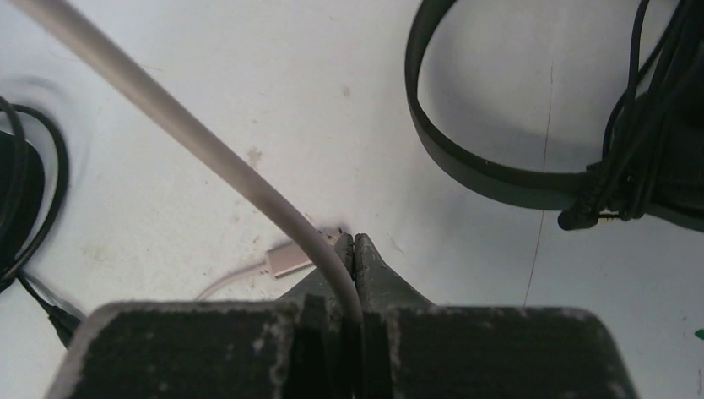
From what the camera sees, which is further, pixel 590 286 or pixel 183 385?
pixel 590 286

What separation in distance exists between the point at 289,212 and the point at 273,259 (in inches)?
5.41

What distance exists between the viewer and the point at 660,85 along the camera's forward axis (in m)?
0.13

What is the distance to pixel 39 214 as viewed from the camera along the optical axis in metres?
0.28

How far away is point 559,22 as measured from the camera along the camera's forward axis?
185 mm

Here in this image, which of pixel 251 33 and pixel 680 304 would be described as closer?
pixel 680 304

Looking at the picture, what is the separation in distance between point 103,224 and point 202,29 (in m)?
0.16

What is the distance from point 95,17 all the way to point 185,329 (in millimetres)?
385

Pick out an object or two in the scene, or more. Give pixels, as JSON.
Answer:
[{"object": "black cord", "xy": [62, 162]}]

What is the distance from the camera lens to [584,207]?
0.13 metres

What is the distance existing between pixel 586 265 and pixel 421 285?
0.08 metres

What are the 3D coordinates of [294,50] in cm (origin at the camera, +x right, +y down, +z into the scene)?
(-3.8, -9.7, 23.7)

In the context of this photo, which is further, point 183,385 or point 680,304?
point 680,304

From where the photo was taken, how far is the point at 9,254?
0.27 m

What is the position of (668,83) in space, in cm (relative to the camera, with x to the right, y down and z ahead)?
(10.9, -4.0, 12.3)

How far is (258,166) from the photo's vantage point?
0.756ft

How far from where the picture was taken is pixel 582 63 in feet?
0.58

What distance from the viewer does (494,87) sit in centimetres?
19.0
